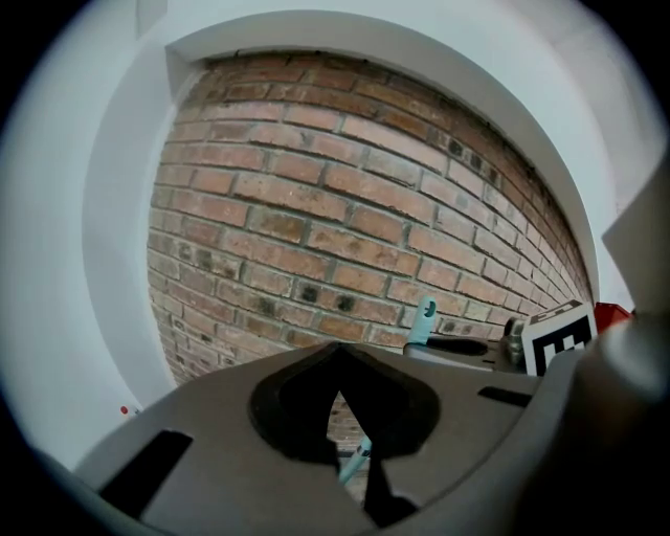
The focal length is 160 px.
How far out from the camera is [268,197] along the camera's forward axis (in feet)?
0.902

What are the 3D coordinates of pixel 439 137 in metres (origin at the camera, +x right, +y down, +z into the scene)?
(0.224, -0.285, 0.253)

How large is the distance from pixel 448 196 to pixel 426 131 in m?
0.151

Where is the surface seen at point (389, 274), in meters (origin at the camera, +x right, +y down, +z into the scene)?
(0.109, 0.016, 0.314)

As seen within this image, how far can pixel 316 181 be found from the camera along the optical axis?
0.273m

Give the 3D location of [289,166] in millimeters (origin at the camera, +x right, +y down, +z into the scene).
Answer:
(-90, -190, 265)

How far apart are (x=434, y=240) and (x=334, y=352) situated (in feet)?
1.031

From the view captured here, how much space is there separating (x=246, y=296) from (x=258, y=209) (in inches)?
7.30

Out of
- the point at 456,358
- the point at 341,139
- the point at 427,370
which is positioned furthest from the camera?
the point at 341,139

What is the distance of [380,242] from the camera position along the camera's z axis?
0.299m

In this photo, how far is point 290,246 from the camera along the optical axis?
0.296m

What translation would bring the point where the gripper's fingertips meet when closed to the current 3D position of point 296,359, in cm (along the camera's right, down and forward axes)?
(-3.0, -0.3, -3.3)

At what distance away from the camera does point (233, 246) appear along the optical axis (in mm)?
292

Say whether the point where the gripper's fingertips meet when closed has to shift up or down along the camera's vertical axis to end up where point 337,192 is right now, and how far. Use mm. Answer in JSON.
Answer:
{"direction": "up", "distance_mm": 193}

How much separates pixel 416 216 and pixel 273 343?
1.394 ft

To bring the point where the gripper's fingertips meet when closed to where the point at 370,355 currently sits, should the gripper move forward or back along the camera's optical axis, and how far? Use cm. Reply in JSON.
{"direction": "back", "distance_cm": 2.6}

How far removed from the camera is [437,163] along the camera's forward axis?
267 mm

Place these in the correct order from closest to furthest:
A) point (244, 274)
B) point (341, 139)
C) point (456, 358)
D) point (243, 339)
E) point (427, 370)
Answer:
point (427, 370), point (456, 358), point (341, 139), point (244, 274), point (243, 339)

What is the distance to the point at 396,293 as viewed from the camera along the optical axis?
1.057 feet

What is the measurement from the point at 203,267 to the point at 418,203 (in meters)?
0.485

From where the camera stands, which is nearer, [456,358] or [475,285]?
[456,358]

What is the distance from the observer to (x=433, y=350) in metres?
0.140

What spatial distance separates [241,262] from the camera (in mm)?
299

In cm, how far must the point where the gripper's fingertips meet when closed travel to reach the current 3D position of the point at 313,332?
25.1

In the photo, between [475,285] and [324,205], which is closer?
[324,205]

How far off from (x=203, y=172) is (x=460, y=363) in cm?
52.3
